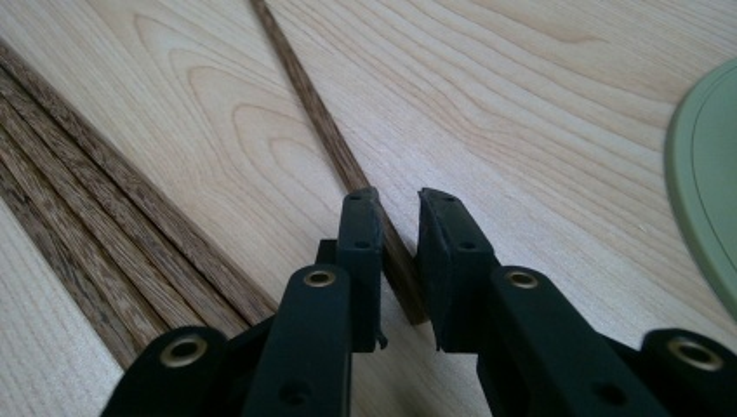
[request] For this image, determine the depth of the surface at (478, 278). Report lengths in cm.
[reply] Around 7.2 centimeters
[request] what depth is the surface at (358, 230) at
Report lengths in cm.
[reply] Around 7.9 centimeters
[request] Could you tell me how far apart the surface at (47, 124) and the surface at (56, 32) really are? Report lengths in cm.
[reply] Around 5.7 centimeters
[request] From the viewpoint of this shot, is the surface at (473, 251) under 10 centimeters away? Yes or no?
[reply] Yes
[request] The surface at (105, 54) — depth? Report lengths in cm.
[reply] Around 15.4 centimeters
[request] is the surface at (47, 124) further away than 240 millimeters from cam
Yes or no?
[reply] No
